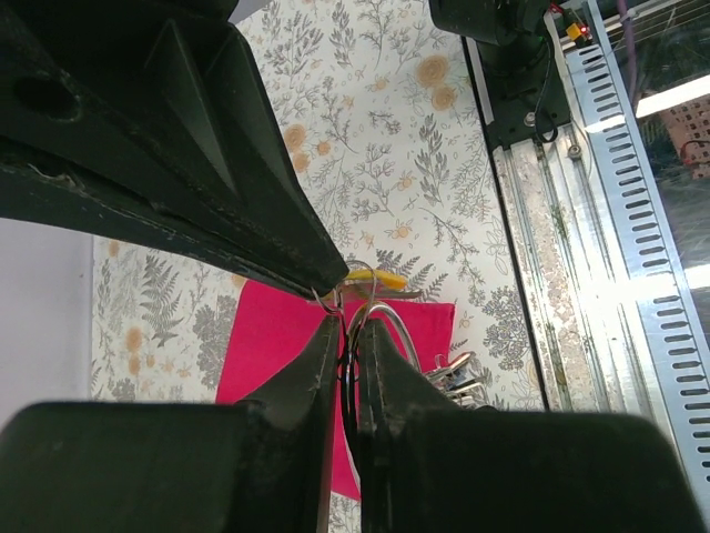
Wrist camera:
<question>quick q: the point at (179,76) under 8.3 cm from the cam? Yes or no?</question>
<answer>No.</answer>
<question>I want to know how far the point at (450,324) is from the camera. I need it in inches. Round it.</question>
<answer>About 17 in.</answer>
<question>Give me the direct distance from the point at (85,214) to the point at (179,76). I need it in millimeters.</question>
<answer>About 41 mm.</answer>
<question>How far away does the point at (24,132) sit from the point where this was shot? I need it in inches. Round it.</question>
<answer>About 3 in.</answer>
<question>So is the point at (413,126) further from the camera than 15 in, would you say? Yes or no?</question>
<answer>Yes.</answer>
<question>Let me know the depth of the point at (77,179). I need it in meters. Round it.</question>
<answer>About 0.09 m.</answer>
